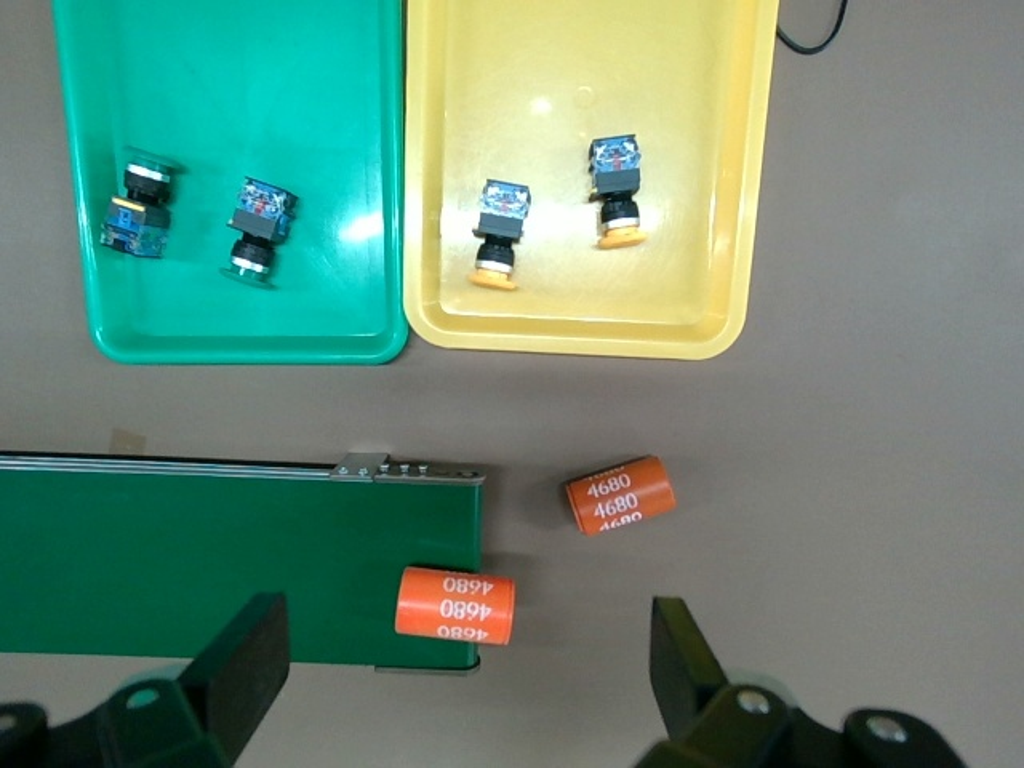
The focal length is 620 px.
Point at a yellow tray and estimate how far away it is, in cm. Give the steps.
Position in the image: (517, 80)
Endpoints: (407, 175), (759, 179)
Apparent span = √((759 - 407)² + (179 - 175)²) = 352 px
Physical span ≈ 26.2 cm
Distance from the camera = focal length · physical span / apparent span = 620 · 26.2 / 352 = 46.1 cm
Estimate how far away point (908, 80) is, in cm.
47.3
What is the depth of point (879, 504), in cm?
52.9
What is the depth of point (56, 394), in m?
0.52
